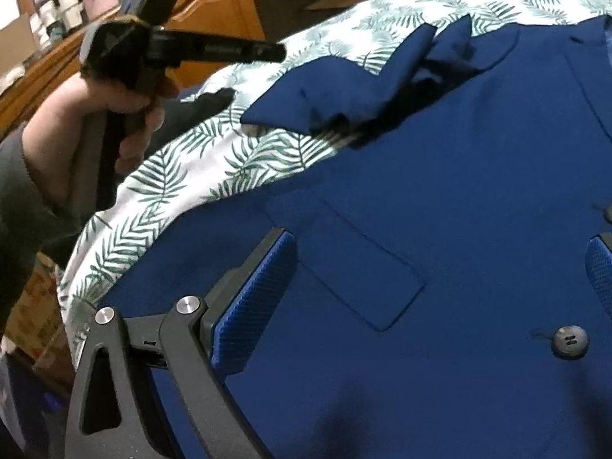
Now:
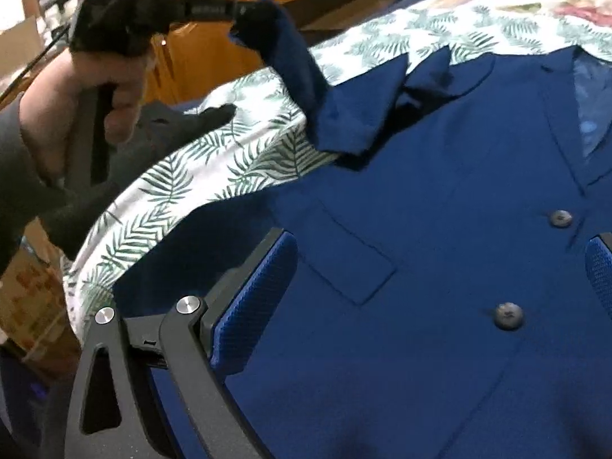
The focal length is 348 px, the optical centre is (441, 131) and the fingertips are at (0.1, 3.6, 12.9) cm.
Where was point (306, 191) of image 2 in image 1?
[312, 183]
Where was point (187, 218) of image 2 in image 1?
[180, 219]
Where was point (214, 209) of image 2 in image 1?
[211, 207]
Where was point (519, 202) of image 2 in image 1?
[567, 194]
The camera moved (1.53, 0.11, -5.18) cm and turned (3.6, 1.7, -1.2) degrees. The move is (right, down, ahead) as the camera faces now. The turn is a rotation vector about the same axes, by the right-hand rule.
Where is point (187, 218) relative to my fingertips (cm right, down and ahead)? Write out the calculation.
Same point in image 1: (180, 219)
Lens distortion: too large to triangulate
Estimated depth ≈ 22.6 cm
Right of the camera ≈ -21.1 cm
Down from the camera ≈ 7.2 cm
Offset = (right, down, depth) − fingertips = (-21.1, 7.2, 22.6) − (0.1, 3.6, 12.9) = (-21.2, 3.6, 9.7) cm
If I closed now, would that point be between the fingertips? no
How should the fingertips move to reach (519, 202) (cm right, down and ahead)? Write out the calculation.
Same point in image 1: (567, 194)
Lens distortion: too large to triangulate
Estimated depth ≈ 28.5 cm
Right of the camera ≈ 6.6 cm
Down from the camera ≈ 6.0 cm
Offset = (right, down, depth) − fingertips = (6.6, 6.0, 28.5) − (0.1, 3.6, 12.9) = (6.5, 2.4, 15.6) cm
If I closed now, would that point be between the fingertips? no
